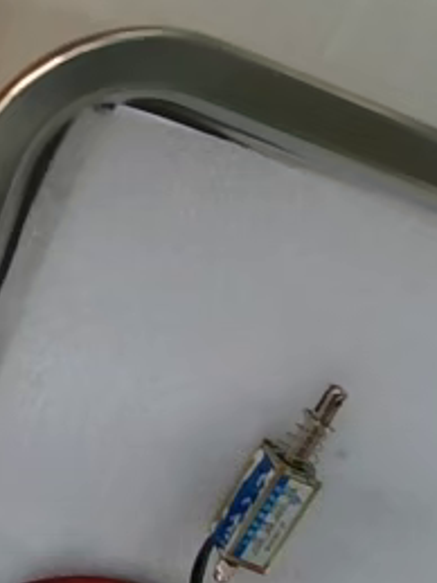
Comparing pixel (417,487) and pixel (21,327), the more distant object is pixel (417,487).
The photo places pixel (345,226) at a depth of 22.1 centimeters.
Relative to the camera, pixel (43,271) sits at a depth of 20.6 centimeters.
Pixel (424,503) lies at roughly 25.8 centimeters from the camera.
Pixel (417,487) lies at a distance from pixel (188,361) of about 7.9 centimeters.
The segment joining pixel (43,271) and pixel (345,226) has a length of 7.4 centimeters.
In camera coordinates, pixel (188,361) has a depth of 22.4 centimeters.
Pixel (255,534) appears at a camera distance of 22.8 centimeters.
